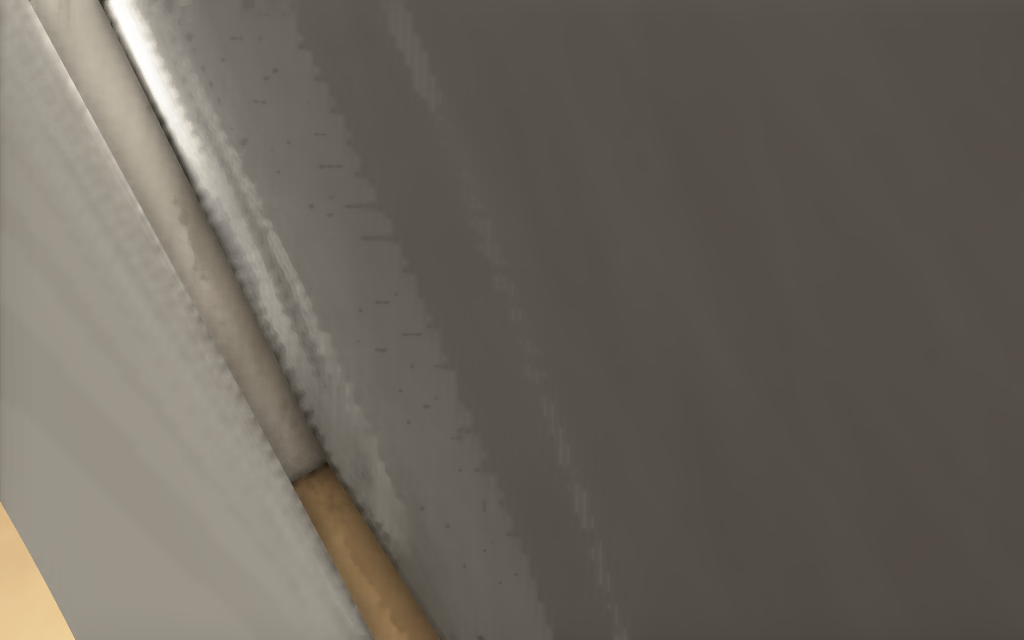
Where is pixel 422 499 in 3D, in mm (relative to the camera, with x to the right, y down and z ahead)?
(-86, 172, 693)

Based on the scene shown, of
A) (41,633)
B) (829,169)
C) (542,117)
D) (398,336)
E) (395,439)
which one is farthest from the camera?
(41,633)

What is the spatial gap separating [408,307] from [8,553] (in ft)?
6.469

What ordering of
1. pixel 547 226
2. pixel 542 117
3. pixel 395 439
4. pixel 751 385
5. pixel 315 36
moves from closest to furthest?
1. pixel 751 385
2. pixel 542 117
3. pixel 547 226
4. pixel 315 36
5. pixel 395 439

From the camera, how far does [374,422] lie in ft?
2.400

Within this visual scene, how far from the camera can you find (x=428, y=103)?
244 millimetres

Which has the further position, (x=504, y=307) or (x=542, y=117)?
(x=504, y=307)

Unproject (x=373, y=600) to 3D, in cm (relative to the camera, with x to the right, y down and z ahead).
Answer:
(-27.8, 56.3, 145.5)

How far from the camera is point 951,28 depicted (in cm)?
9.2

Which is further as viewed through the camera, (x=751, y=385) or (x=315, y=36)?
(x=315, y=36)

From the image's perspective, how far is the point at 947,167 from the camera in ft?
0.331

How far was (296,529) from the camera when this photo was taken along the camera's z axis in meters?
0.218

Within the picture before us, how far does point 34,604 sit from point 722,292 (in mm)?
1997

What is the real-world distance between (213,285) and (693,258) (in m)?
1.535

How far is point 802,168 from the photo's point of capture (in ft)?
0.401

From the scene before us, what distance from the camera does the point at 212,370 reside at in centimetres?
23.9

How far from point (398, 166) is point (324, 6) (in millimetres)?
68

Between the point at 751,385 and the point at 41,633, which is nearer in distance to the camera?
the point at 751,385

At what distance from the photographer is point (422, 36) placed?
0.224 metres

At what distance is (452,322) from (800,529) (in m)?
0.198

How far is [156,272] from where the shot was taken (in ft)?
0.682

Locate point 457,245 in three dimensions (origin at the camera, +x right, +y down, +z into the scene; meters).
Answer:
(-0.021, -0.029, 0.284)

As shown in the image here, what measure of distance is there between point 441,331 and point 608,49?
22.6cm
